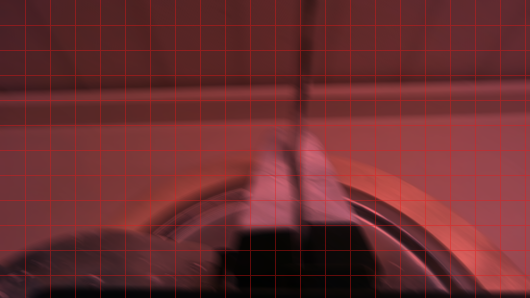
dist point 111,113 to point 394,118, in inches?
10.8 inches
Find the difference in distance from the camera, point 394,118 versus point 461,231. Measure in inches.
3.1 inches
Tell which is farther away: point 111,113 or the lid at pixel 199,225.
point 111,113
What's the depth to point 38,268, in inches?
5.2 inches
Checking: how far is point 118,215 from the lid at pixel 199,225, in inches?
2.4 inches
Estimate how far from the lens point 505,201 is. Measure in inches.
8.1 inches
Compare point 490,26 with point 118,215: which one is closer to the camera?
point 118,215
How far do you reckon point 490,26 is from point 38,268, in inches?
14.2 inches
